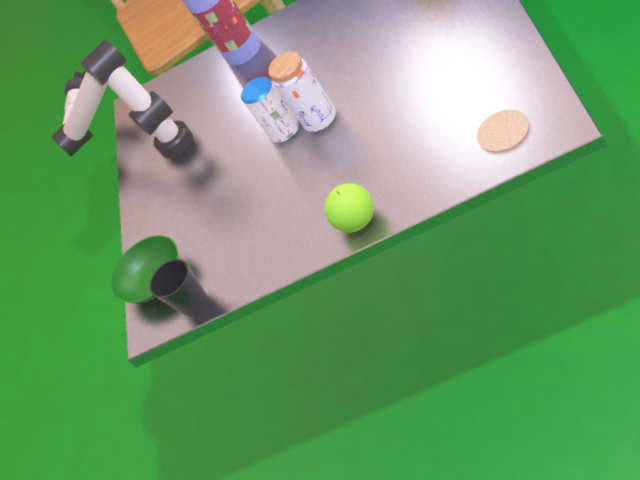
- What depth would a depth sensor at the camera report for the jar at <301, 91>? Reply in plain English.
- The distance from the camera to the jar at <301, 91> comes out to 5.6 feet.
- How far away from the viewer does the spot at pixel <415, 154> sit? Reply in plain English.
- The spot at pixel <415, 154> lies at roughly 5.3 feet from the camera.
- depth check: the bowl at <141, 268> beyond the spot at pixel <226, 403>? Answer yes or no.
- no
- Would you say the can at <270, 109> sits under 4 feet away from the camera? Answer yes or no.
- no
